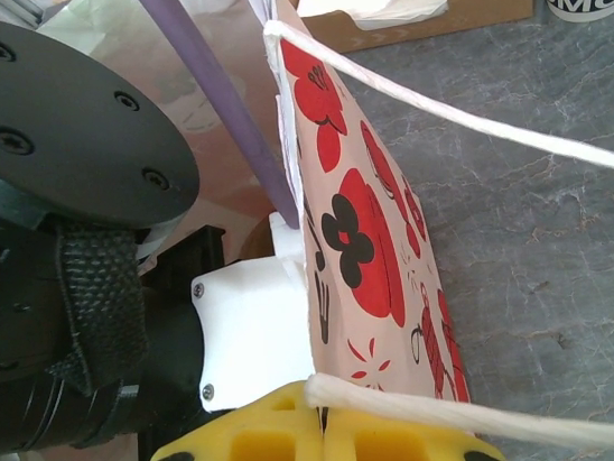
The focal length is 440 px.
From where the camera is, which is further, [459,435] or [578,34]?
[578,34]

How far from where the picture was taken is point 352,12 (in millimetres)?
377

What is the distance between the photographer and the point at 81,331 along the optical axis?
9.6cm

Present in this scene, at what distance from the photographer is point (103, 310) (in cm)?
9.4

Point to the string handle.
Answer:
[467, 118]

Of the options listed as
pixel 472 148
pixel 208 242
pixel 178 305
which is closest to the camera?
pixel 178 305

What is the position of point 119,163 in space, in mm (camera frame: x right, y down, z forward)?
(-39, -14, 92)

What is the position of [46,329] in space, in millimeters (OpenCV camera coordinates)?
(-56, 21, 96)

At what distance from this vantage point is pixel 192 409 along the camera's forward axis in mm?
170

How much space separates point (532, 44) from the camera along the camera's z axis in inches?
13.54

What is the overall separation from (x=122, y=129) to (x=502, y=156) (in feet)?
0.984

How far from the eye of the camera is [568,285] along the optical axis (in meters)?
0.284

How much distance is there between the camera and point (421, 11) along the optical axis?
1.170 feet

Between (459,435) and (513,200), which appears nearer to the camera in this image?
(459,435)

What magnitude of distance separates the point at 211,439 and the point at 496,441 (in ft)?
0.889

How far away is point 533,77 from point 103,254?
35.4 cm

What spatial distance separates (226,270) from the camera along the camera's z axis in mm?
172

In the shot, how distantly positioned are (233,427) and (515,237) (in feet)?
0.946
